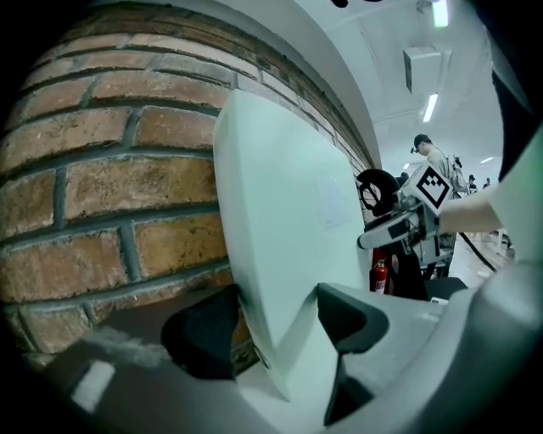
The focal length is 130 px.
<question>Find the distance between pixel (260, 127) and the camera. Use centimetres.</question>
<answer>7.0</answer>
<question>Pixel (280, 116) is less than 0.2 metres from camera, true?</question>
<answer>Yes.</answer>
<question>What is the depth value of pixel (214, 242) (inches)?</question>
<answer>4.6</answer>
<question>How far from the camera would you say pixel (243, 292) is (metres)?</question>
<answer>0.076</answer>
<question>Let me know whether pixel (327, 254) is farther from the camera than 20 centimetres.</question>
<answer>No.</answer>
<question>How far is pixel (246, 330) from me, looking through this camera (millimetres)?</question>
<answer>128</answer>
